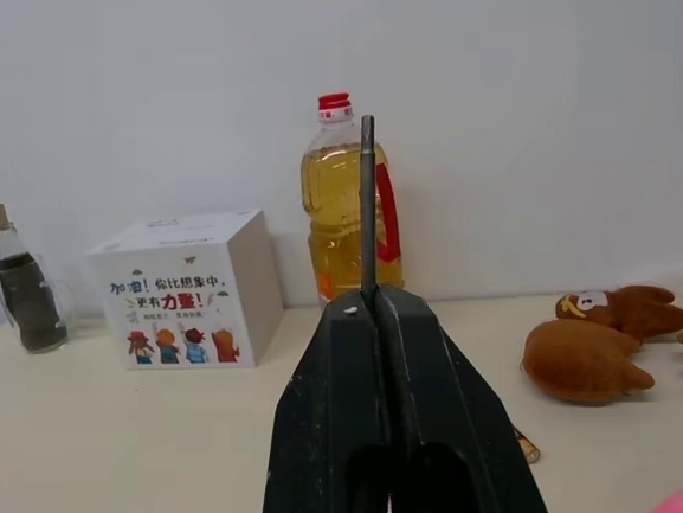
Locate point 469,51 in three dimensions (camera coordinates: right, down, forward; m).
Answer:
(0.132, -0.212, 0.488)

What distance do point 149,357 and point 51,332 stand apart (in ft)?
0.616

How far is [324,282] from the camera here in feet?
1.621

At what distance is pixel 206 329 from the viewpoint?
0.502 meters

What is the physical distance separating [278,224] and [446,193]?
208mm

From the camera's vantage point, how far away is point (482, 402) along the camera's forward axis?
67 millimetres

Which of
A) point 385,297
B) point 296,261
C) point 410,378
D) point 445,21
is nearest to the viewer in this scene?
point 410,378

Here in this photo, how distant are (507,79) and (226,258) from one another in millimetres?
344

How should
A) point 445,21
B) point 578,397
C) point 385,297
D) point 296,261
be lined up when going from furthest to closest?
point 296,261, point 445,21, point 578,397, point 385,297

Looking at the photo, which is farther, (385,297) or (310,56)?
(310,56)

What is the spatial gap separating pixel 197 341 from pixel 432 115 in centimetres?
35.9

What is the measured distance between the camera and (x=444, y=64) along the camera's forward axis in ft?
1.628

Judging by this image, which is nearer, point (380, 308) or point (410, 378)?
point (410, 378)

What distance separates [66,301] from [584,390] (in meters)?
0.679

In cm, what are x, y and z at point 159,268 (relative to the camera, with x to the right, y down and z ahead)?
(-19.1, 1.2, 48.1)

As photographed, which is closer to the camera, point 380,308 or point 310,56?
point 380,308

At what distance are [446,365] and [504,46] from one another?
496 mm

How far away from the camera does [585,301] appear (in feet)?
1.538

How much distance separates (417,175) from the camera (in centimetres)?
54.2

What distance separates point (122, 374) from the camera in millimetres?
534

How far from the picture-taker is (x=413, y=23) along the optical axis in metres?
0.486

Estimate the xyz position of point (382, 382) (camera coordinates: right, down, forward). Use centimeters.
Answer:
(0.6, 1.9, 7.2)

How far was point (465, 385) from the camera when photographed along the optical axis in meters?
0.069
